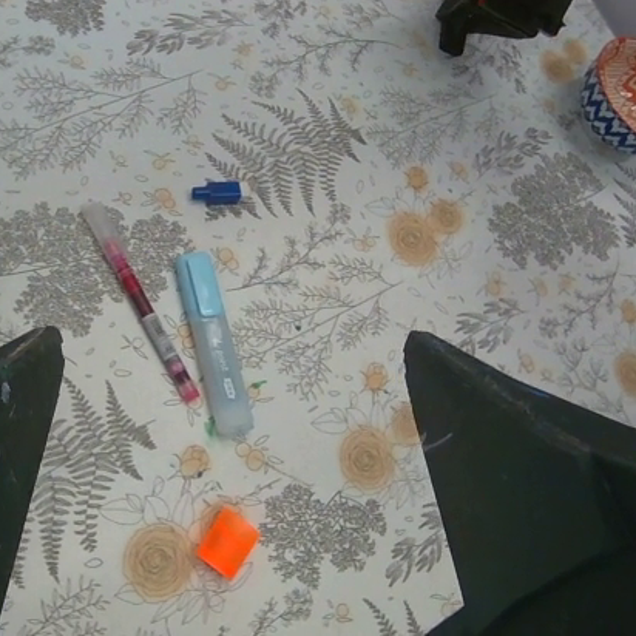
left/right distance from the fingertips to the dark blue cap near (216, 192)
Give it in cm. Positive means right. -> -1.5
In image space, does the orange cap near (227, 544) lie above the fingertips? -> No.
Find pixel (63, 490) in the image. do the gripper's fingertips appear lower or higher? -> Higher.
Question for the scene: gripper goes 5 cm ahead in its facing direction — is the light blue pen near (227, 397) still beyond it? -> Yes.
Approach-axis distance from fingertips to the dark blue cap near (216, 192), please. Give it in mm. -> 226
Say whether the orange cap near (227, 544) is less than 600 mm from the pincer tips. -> Yes.
